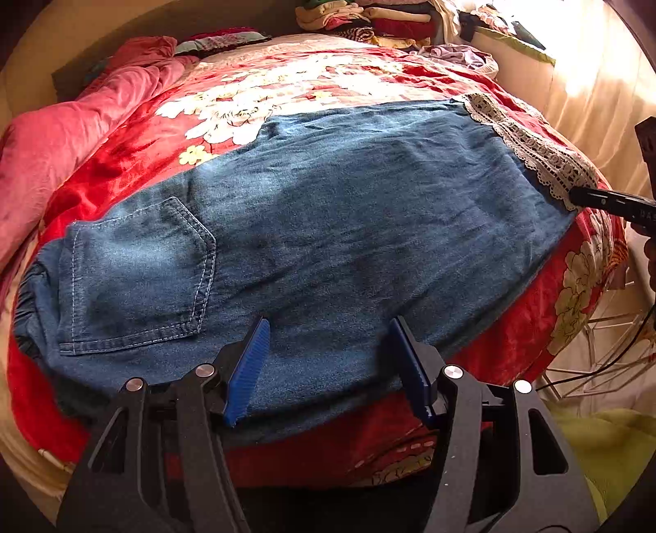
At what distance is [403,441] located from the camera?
119 mm

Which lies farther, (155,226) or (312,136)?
(312,136)

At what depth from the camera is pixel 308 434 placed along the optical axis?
0.337 feet

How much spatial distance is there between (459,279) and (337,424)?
10.0 cm

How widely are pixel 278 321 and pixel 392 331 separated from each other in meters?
0.053

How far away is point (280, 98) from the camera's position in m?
0.269

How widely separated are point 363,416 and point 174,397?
3.47 inches

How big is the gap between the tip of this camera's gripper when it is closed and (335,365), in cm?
2.7

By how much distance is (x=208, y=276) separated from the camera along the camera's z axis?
0.409 ft

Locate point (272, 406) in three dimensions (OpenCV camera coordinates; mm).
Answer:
(-24, 63, 96)

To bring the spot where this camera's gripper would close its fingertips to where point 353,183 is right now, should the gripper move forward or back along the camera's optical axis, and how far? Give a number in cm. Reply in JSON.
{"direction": "forward", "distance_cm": 2.5}

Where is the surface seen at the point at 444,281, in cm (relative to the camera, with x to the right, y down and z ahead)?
(6.3, 1.1, 12.6)

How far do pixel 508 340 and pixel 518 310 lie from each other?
0.021 metres

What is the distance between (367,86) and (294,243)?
31.0cm

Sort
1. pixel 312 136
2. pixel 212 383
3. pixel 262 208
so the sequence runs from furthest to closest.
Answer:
pixel 312 136, pixel 262 208, pixel 212 383

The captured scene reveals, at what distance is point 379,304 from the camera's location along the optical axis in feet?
0.396

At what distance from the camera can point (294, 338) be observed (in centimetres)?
11.3

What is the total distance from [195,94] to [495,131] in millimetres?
456

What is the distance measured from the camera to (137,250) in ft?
0.423

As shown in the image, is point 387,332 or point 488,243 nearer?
point 387,332

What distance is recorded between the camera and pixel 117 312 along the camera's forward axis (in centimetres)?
10.0

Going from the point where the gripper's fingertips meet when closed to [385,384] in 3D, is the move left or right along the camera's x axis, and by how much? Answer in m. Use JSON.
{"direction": "right", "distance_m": 0.027}

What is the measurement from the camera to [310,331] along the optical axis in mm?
115

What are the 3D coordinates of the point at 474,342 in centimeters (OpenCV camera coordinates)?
(8.7, 4.7, 12.6)

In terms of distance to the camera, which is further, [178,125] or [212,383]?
[178,125]

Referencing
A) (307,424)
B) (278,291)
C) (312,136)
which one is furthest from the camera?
(312,136)

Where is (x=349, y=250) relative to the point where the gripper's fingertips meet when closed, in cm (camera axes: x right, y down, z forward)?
(1.2, -4.1, 0.4)
